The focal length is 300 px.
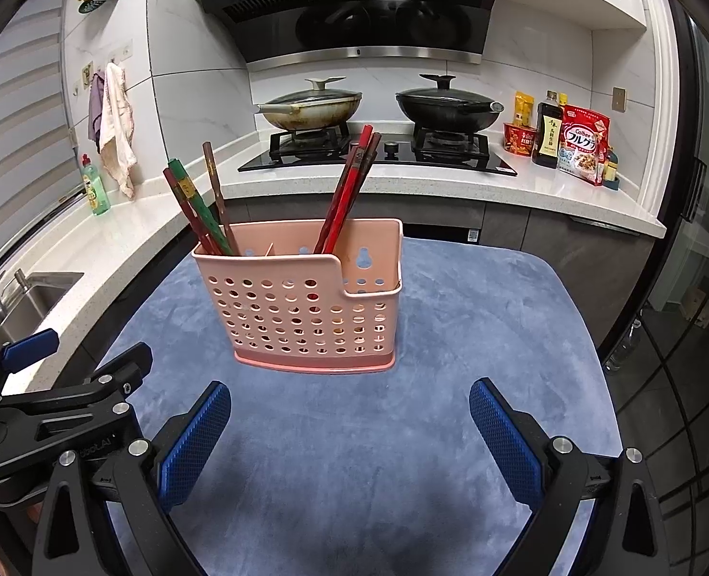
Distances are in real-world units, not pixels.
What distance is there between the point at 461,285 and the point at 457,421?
0.712 feet

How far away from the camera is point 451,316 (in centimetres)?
36.8

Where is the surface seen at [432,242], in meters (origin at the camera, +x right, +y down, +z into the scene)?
(0.138, -0.080, 0.510)

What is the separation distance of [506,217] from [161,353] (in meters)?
0.745

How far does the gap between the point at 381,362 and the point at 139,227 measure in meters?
0.602

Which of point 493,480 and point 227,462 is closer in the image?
point 493,480

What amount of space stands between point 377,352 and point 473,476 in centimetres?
15.7

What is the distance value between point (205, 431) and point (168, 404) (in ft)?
0.835

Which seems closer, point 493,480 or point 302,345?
point 493,480

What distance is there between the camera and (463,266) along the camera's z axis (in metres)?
0.452

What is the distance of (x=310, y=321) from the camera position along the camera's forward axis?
0.266 metres

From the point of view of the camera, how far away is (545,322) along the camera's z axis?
34.6 cm

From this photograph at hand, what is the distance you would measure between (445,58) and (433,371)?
3.535 feet

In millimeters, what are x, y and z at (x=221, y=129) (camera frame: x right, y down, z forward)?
(-466, -568, 866)

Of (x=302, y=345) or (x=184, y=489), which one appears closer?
(x=184, y=489)

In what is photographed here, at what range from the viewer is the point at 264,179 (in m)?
0.669

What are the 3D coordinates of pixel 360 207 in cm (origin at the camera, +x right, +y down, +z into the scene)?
(1.4, -19.1, 68.3)

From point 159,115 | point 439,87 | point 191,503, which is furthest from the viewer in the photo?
point 439,87

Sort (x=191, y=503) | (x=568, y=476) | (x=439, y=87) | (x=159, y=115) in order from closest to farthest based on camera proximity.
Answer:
1. (x=568, y=476)
2. (x=191, y=503)
3. (x=159, y=115)
4. (x=439, y=87)

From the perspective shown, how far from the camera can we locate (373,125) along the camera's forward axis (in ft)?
3.425

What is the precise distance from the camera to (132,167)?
0.657 metres

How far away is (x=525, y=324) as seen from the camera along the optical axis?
34.8 centimetres

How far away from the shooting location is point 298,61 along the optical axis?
875mm
